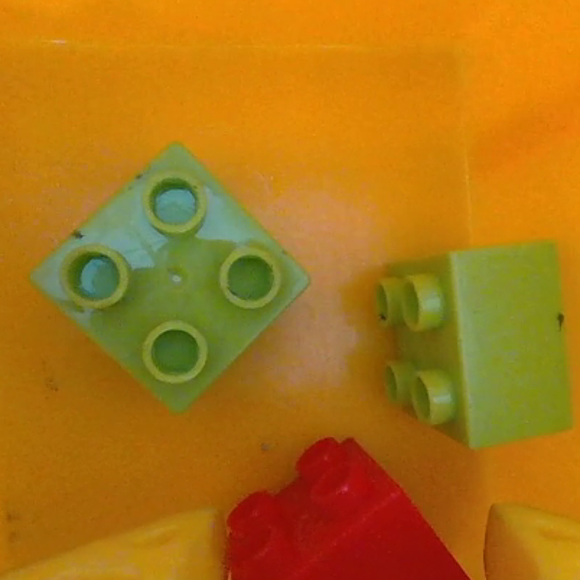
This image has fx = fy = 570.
> In gripper coordinates, how is the tilted red lego at pixel <354, 566> offset from the fingertips? Use metres.
0.000 left, 0.001 down, 0.005 back
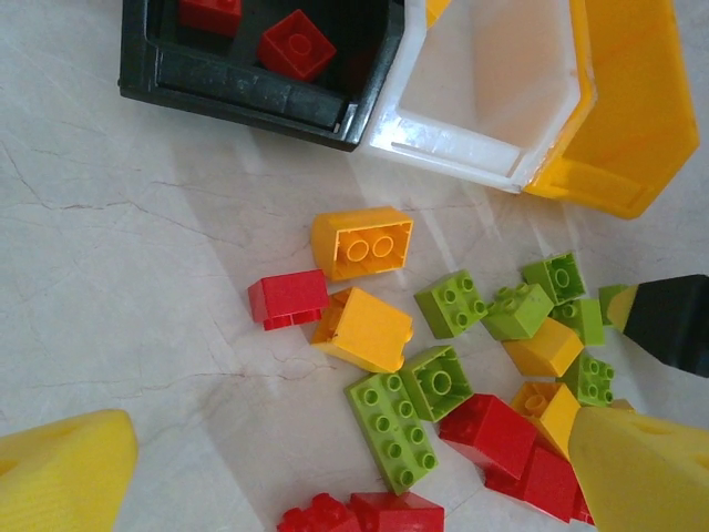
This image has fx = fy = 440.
> In gripper coordinates, how is the black bin at pixel <244, 94> offset from the fingertips? Use metres.
0.051 left, 0.055 up, 0.159 forward
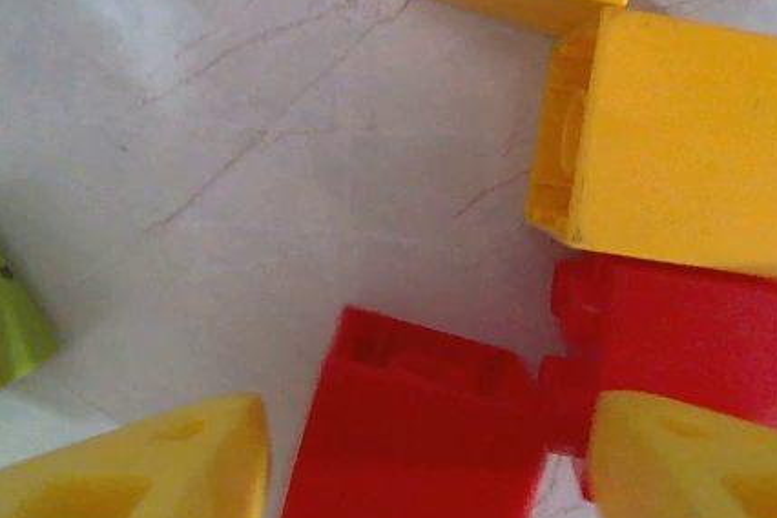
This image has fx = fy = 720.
> In gripper coordinates, how is the red brick at pixel <400, 486> offset from the fingertips? Use metres.
0.004 left, 0.004 down, 0.006 back
